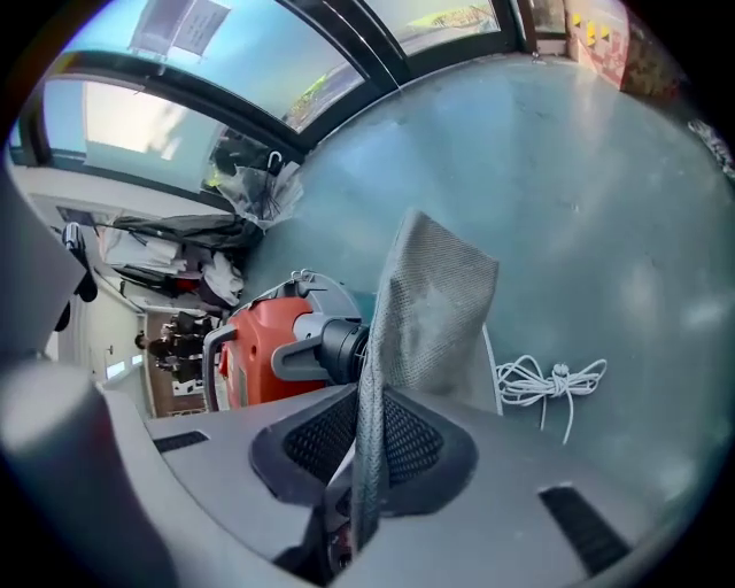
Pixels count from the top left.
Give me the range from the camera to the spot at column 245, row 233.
112.2 cm
